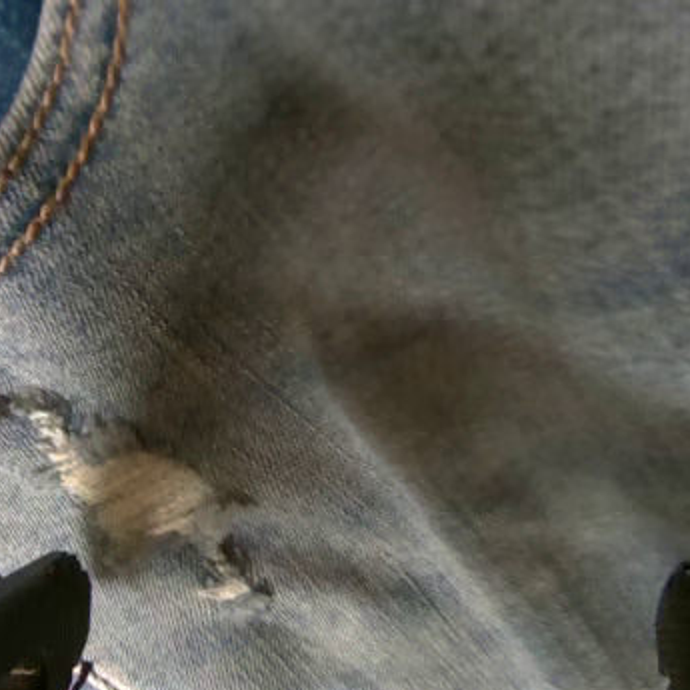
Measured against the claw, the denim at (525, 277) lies right.
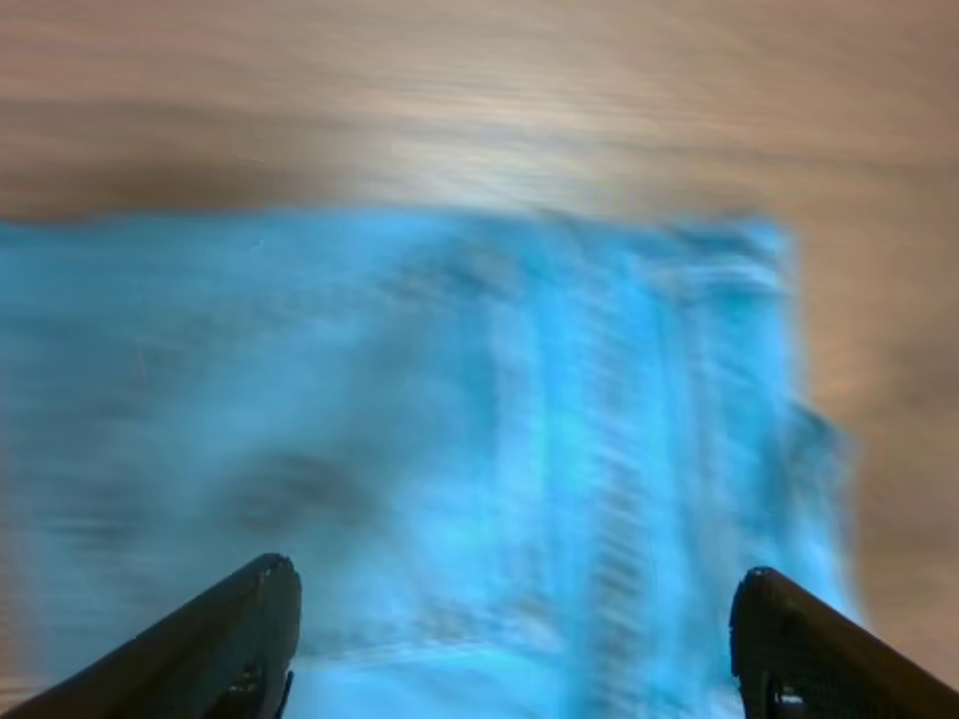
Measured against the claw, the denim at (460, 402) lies left.
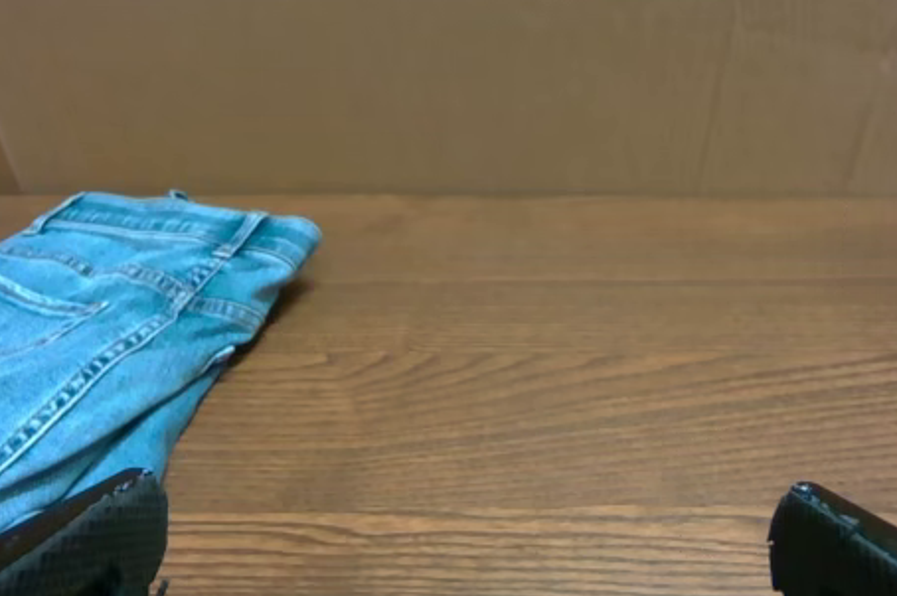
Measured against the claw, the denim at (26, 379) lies left.
